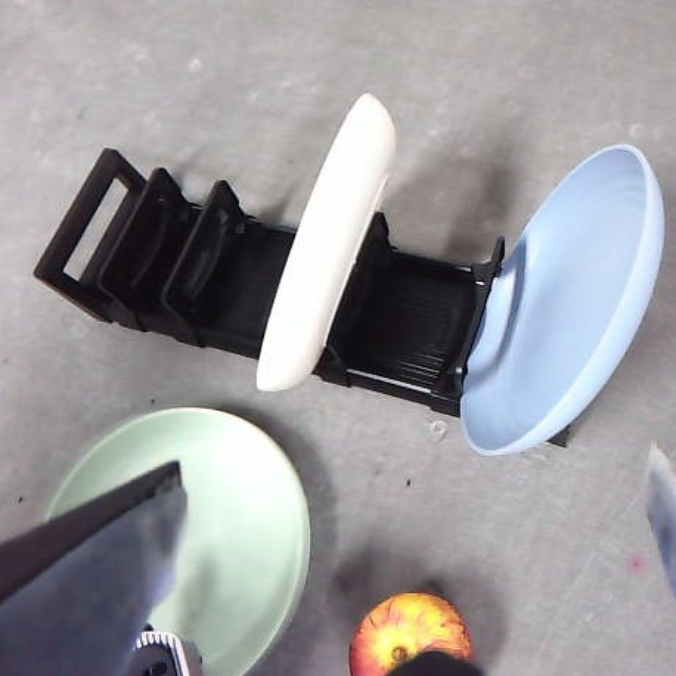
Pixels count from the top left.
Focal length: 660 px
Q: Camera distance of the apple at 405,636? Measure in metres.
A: I'd estimate 0.371 metres.
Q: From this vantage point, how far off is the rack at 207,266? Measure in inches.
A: Estimated at 20.9 inches.
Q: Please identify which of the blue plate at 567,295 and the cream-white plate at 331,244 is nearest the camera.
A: Closer: the cream-white plate
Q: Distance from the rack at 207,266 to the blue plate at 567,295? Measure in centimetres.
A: My estimate is 28.5 centimetres.
